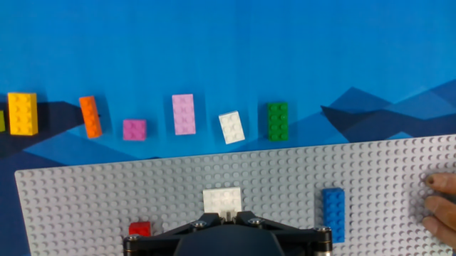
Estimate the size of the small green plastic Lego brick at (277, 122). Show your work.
Physical size: about 3.1 cm
Edge pixels: (277, 103), (278, 140)
Size in the image = sqrt((278 - 277)^2 + (140 - 103)^2) = 37 px
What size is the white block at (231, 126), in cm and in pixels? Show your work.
Physical size: about 2.4 cm
Edge pixels: (228, 113), (235, 141)
Size in the image = sqrt((235 - 228)^2 + (141 - 113)^2) = 29 px
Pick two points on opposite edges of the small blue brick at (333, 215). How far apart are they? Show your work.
Physical size: about 1.7 cm
Edge pixels: (324, 215), (344, 215)
Size in the image = 344 - 324 = 20 px
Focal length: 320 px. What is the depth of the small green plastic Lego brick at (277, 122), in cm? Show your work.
Depth = focal length * physical size / size in the image = 320 * 3.1 / 37 = 26.8 cm
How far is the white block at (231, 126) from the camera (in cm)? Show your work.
Depth = focal length * physical size / size in the image = 320 * 2.4 / 29 = 26.5 cm
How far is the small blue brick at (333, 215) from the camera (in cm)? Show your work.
Depth = focal length * physical size / size in the image = 320 * 1.7 / 20 = 27.2 cm
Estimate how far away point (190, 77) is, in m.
0.26
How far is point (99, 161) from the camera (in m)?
0.27
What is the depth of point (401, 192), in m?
0.28
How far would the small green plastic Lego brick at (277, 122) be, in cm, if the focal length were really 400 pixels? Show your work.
Depth = focal length * physical size / size in the image = 400 * 3.1 / 37 = 33.5 cm
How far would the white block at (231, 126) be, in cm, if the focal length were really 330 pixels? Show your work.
Depth = focal length * physical size / size in the image = 330 * 2.4 / 29 = 27.3 cm
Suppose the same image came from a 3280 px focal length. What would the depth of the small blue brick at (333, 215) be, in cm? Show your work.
Depth = focal length * physical size / size in the image = 3280 * 1.7 / 20 = 278.8 cm
